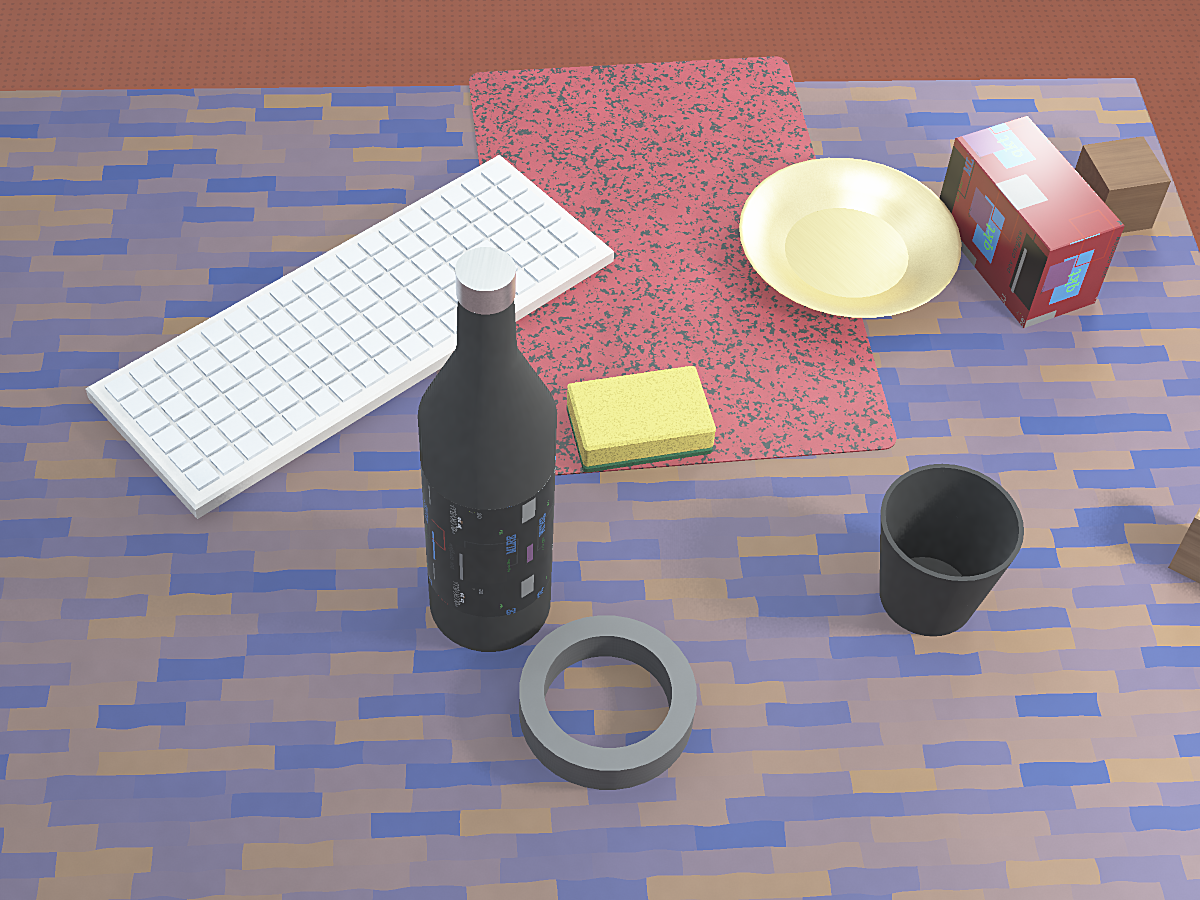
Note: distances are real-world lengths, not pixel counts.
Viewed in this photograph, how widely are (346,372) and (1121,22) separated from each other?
1.860 metres

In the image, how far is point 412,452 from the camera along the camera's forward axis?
3.907 ft

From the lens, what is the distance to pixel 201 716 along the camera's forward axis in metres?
1.064

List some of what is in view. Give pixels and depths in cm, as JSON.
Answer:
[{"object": "bottle", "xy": [488, 470], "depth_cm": 95.2}]

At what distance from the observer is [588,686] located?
1.088m

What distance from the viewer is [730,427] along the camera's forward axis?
1213 millimetres

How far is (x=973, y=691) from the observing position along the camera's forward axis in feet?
3.597

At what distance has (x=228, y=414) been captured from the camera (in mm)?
1181

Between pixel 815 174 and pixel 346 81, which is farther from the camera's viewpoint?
pixel 346 81

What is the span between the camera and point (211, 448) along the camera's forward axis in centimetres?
116.3

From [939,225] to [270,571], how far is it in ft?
1.802

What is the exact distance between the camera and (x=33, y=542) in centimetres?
113.5

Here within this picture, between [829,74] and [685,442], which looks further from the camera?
[829,74]

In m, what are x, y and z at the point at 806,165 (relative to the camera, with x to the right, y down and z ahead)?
(0.155, -0.213, 1.342)

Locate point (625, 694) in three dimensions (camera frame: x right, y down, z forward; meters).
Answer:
(0.015, 0.148, 1.085)

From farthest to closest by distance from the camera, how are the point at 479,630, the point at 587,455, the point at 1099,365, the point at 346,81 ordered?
the point at 346,81 → the point at 1099,365 → the point at 587,455 → the point at 479,630

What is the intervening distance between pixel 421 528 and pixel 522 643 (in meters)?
0.109

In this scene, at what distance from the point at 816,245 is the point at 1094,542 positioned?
305 millimetres
